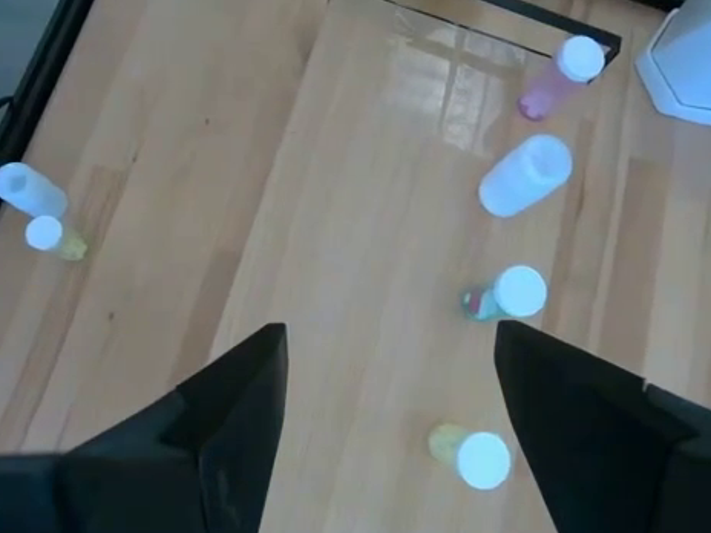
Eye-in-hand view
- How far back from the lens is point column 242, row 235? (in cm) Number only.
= 45.4
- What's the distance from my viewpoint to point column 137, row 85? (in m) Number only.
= 0.468
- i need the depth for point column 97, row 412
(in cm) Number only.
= 40.8
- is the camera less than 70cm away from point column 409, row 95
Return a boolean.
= True
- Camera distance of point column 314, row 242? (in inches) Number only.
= 12.3
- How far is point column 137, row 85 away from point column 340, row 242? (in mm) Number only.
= 297
